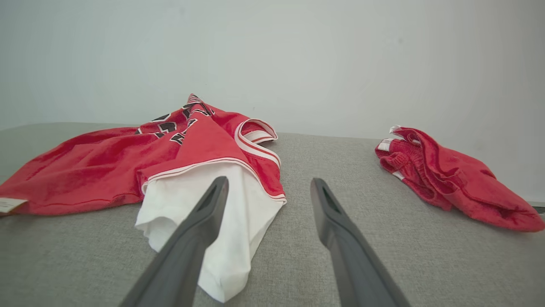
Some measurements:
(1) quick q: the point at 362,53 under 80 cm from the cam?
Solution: Yes
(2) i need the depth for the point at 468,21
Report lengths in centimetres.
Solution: 48.5 cm
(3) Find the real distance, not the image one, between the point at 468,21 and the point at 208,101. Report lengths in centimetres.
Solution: 70.4 cm
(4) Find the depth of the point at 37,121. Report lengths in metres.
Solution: 0.731 m
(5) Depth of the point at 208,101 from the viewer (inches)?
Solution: 24.8 in
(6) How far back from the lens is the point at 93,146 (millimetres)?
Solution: 289 mm
